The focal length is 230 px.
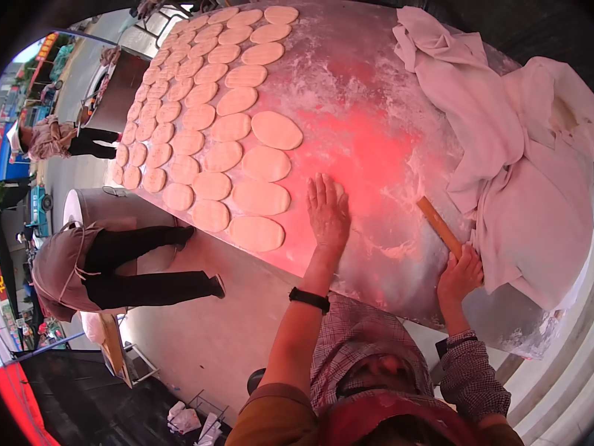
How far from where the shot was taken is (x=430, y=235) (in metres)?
0.424

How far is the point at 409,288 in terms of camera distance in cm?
44.2

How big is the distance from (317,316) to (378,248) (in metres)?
0.201

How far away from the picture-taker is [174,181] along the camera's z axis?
0.633 meters

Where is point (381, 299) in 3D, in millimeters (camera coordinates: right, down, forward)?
(185, 167, 456)

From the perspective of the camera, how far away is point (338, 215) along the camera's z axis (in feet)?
1.431

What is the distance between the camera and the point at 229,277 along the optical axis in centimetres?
156.3

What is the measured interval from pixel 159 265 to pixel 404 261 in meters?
1.829

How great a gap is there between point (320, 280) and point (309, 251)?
0.118 metres

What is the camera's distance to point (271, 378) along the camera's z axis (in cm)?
25.0

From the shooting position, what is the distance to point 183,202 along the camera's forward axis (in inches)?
24.36

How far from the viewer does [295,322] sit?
0.339 metres

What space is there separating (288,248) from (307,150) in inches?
8.93

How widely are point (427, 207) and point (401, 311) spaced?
0.787ft

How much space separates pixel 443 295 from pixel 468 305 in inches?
4.21

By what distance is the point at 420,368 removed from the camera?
431 millimetres

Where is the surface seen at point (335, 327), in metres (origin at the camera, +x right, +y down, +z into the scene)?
(0.108, 0.299, 0.597)

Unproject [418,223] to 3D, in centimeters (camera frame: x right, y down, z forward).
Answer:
(25.4, -0.2, 43.1)
